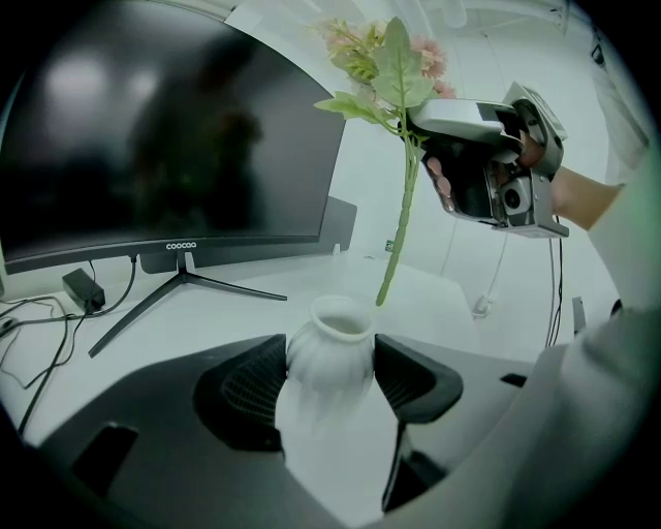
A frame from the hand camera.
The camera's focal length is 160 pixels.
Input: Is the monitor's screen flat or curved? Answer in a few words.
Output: It is curved.
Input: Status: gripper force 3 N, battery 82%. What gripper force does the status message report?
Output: The reported gripper force is 3 N.
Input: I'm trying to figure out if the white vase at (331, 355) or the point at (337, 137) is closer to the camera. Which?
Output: the white vase at (331, 355)
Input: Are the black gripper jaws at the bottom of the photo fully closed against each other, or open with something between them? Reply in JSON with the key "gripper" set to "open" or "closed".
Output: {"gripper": "open"}
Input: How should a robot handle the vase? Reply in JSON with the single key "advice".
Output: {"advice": "Grip it gently and keep it upright, as it may be breakable."}
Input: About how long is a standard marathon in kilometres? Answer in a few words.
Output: About 42 kilometres.
